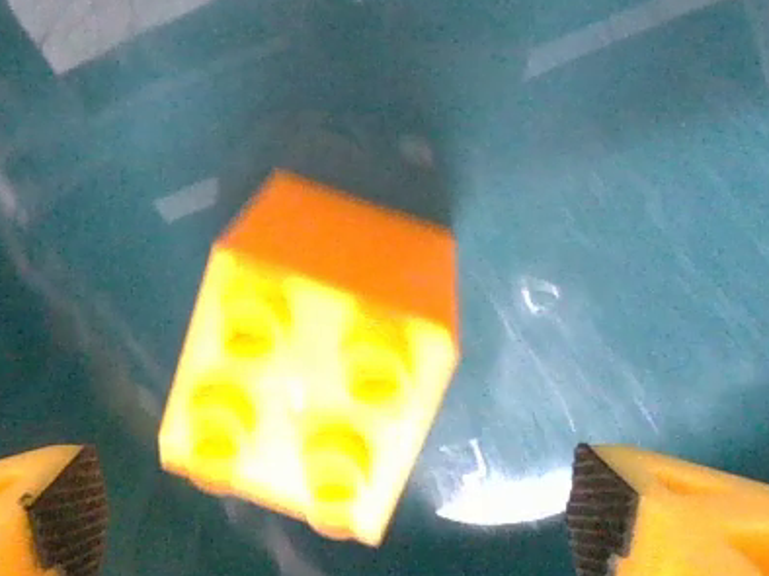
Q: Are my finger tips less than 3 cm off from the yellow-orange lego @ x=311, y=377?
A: Yes.
